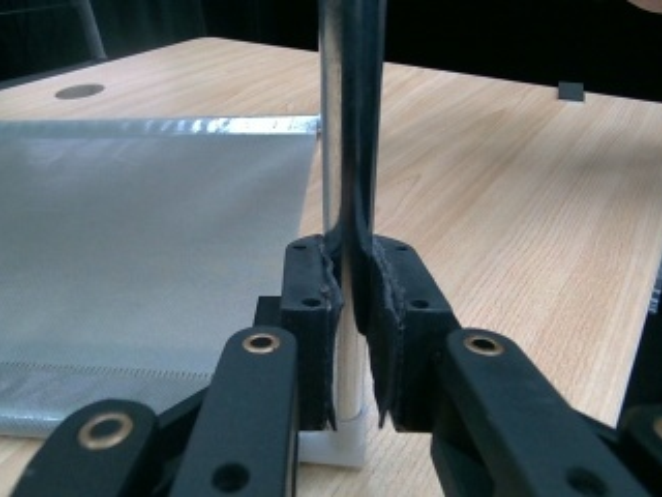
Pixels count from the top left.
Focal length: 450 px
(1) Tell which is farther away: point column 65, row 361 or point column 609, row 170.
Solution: point column 609, row 170
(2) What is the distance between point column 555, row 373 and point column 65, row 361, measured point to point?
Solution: roughly 188 mm
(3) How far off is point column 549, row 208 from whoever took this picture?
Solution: roughly 261 mm
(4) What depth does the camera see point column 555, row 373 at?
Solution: roughly 168 mm
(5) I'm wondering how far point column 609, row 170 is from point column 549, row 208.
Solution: roughly 70 mm
